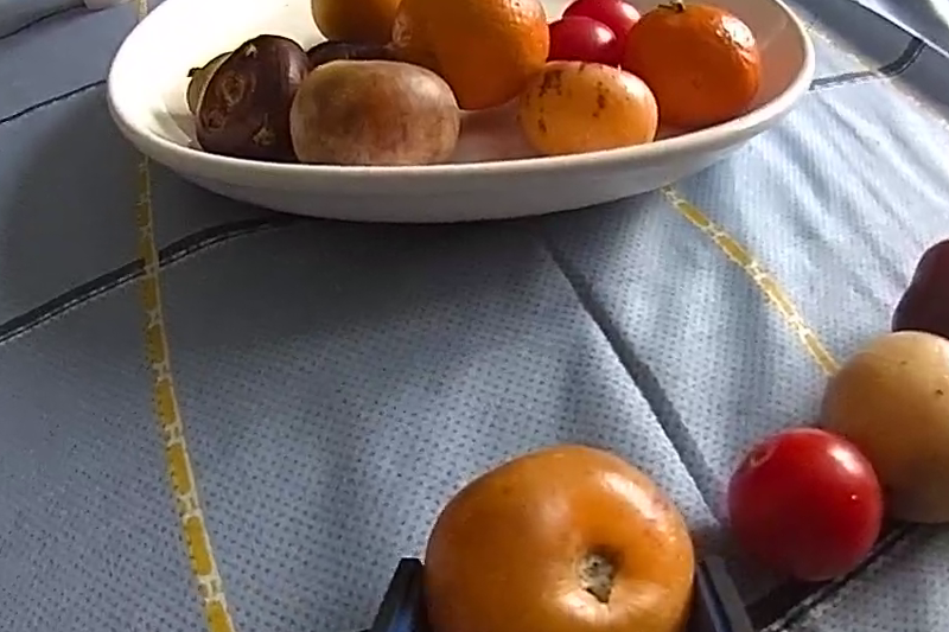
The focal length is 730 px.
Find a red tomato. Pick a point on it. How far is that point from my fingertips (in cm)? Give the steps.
Where the fingertips would meet: at (556, 590), depth: about 13.1 cm
Red tomato: at (804, 503), depth: about 12.8 cm
Ahead = object depth - fingertip depth = 12.8 - 13.1 = -0.3 cm
Right of the fingertips: about 4.6 cm
Down from the fingertips: about -1.6 cm
Total distance = sqrt(ahead^2 + right^2 + down^2) = sqrt((-0.3)^2 + 4.6^2 + (-1.6)^2) = 4.9 cm
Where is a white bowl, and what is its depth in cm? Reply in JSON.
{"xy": [450, 195], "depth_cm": 16.4}
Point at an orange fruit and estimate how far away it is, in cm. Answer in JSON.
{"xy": [559, 586], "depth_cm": 10.4}
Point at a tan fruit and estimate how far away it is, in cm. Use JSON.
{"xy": [917, 426], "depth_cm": 13.6}
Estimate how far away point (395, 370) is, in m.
0.169
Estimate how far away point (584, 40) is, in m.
0.215
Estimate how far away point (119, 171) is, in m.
0.221
